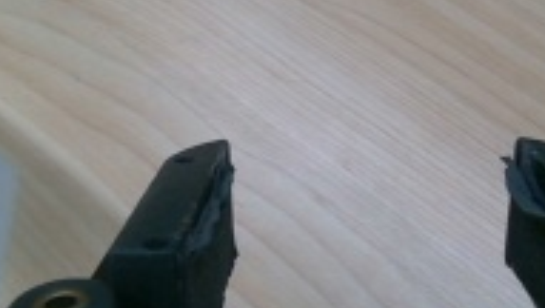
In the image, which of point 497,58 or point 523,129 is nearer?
point 523,129

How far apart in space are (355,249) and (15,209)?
0.121 meters

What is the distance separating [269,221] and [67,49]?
0.389ft

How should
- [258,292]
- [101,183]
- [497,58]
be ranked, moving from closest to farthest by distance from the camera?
[258,292] < [101,183] < [497,58]

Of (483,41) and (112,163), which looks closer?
(112,163)

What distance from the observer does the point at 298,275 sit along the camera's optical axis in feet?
0.691

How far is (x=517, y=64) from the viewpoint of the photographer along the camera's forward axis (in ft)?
0.847

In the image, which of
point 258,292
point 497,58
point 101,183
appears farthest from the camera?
point 497,58

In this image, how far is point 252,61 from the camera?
0.263 meters

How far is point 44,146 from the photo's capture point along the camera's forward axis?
242 mm

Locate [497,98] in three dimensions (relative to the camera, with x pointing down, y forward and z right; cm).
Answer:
(-2.3, 24.9, 9.3)

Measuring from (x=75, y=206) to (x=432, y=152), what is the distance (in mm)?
133

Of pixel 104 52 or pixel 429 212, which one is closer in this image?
pixel 429 212

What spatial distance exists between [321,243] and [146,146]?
0.251ft

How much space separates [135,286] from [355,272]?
14.5 cm

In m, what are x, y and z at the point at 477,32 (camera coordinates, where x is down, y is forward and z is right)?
(-0.054, 0.269, 0.092)

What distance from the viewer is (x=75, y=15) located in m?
0.279

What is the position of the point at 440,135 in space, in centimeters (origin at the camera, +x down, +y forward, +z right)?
(-0.7, 24.0, 6.7)

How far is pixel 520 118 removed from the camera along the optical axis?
0.243 metres

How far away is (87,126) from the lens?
0.809ft

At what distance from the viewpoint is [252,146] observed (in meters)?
0.239

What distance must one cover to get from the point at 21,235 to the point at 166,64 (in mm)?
88

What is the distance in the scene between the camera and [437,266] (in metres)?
0.211
